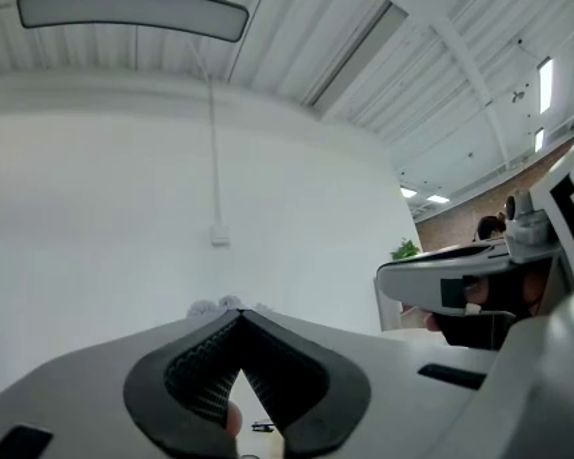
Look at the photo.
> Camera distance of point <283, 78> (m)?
1.438 metres
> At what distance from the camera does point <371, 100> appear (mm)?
1858 millimetres
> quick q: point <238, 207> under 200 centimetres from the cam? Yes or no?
Yes
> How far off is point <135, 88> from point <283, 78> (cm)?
117.8 centimetres
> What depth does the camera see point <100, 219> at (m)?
0.637 metres
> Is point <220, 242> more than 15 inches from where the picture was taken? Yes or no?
Yes
